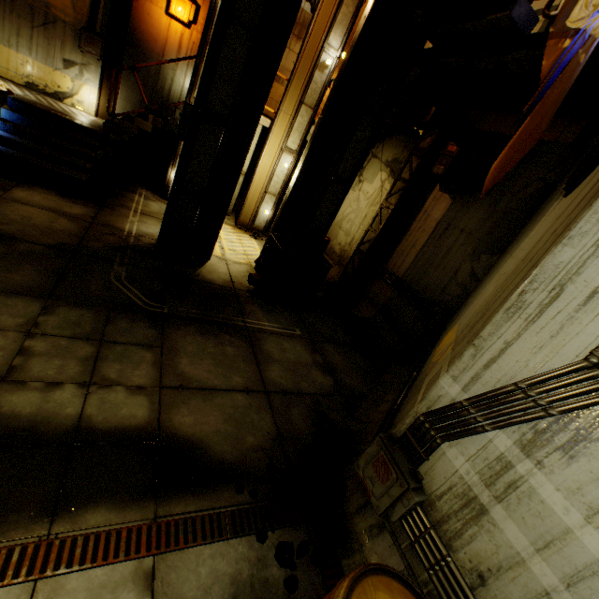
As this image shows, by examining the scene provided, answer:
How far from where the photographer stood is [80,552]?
2270 mm

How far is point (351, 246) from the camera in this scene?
1021 cm

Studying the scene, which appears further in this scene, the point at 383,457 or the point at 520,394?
the point at 383,457

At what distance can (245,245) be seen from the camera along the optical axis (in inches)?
377

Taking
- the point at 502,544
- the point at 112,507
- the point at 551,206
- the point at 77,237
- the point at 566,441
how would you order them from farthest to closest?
the point at 77,237 > the point at 551,206 > the point at 112,507 > the point at 502,544 > the point at 566,441

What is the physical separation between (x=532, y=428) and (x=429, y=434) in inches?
34.4

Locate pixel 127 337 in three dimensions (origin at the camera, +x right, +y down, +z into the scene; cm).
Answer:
(-244, 54, 426)

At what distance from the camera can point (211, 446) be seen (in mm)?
3443

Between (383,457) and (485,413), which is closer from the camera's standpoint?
(485,413)

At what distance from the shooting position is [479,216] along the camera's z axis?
258 inches

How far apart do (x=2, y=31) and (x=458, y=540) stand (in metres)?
14.9

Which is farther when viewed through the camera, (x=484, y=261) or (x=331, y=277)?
(x=331, y=277)

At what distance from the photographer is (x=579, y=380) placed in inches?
80.9

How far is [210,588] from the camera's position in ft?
7.99

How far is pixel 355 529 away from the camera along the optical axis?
327cm

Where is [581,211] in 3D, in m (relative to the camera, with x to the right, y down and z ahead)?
(2.22, -0.69, 2.36)

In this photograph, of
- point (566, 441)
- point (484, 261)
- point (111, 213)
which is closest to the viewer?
point (566, 441)

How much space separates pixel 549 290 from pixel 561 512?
5.08 ft

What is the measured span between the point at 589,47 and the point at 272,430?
6.14m

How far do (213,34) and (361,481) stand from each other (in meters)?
7.01

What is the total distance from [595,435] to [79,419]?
4348 millimetres

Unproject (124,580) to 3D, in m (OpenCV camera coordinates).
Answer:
(-1.32, 2.12, 2.26)

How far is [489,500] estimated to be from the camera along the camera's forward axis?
7.85ft
